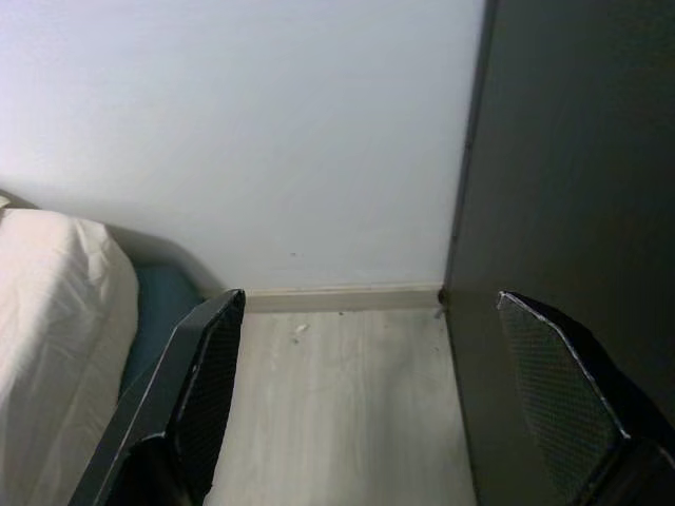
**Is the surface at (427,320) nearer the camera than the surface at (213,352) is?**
nope

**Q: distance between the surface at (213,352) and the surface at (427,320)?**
My estimate is 32.0 inches.

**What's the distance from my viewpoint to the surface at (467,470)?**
Approximately 27.5 inches.

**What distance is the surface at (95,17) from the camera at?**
17.1 inches.

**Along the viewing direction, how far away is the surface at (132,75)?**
Maybe 19.1 inches.

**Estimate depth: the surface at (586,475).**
Looks like 2.9 inches.

